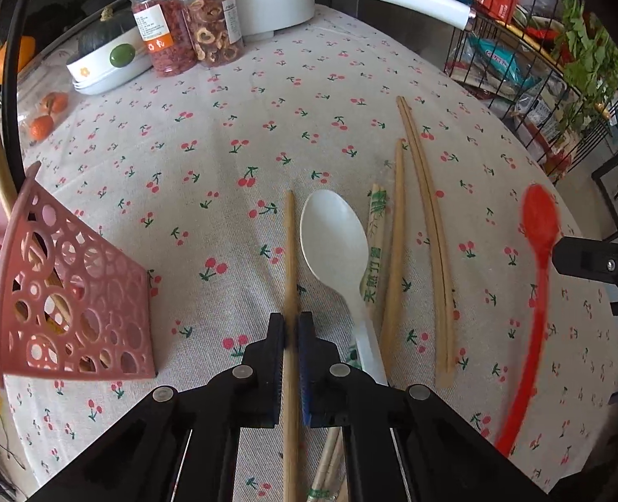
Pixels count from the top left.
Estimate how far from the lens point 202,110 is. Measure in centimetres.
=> 19.5 centimetres.
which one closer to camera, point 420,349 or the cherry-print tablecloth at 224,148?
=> Point 420,349, by the look of it.
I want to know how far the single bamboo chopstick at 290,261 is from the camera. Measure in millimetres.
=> About 140 millimetres.
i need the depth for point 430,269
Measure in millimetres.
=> The depth is 140 millimetres.
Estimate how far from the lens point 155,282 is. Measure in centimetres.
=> Looks like 13.5 centimetres.
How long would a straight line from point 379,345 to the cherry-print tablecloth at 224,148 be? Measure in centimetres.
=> Close to 16.7 centimetres.
